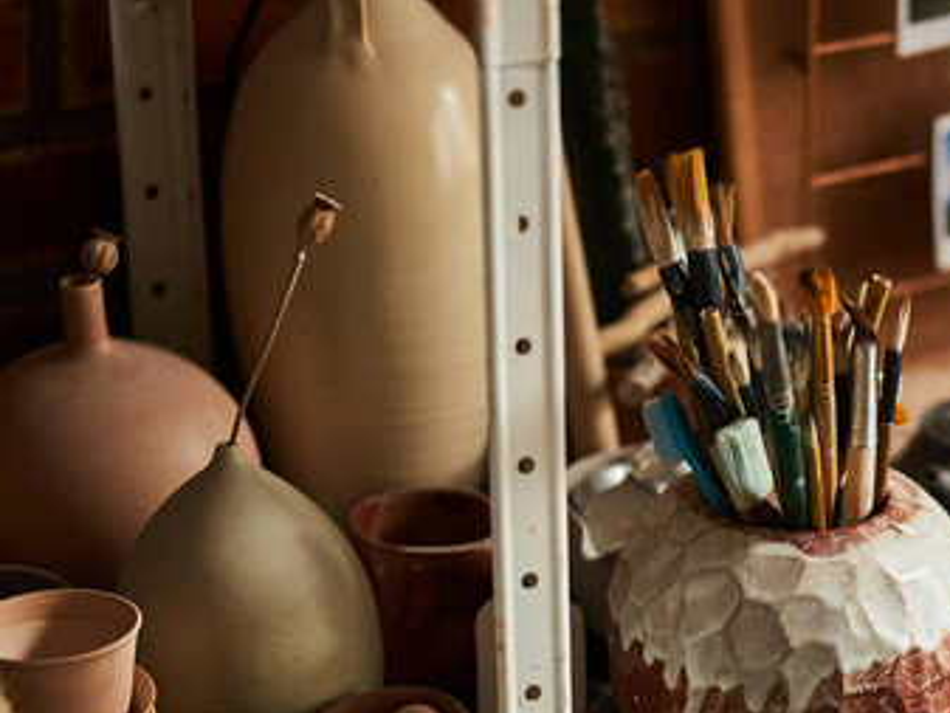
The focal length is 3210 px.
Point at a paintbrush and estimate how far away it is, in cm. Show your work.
Position in the image: (779, 404)
Opposite edges: (762, 274), (799, 525)
Apparent size = √((799 - 762)² + (525 - 274)²) = 254 px
Actual size ≈ 11.4 cm
Distance from the camera = focal length · actual size / apparent size = 3210 · 11.4 / 254 = 144.1 cm
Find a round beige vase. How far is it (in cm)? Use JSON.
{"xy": [793, 652], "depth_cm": 143.1}
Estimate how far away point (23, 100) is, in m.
1.57
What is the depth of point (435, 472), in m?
1.59
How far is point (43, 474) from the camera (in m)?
1.47
